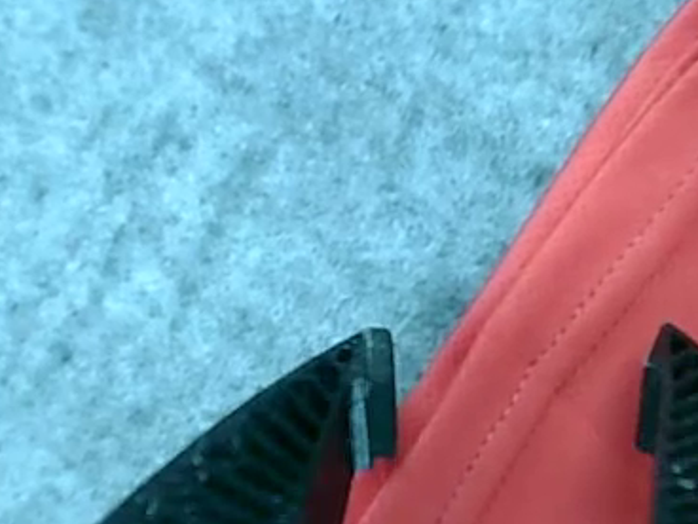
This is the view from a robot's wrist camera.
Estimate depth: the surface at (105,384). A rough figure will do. Approximately 156 millimetres
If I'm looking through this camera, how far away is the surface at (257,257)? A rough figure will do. Approximately 152 millimetres
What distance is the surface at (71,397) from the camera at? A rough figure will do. Approximately 157 millimetres
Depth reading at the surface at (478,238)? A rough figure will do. Approximately 150 millimetres
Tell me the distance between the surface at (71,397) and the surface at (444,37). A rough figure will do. Approximately 90 millimetres
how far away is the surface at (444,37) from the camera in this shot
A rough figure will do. Approximately 144 millimetres
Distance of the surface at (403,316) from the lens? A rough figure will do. Approximately 153 millimetres
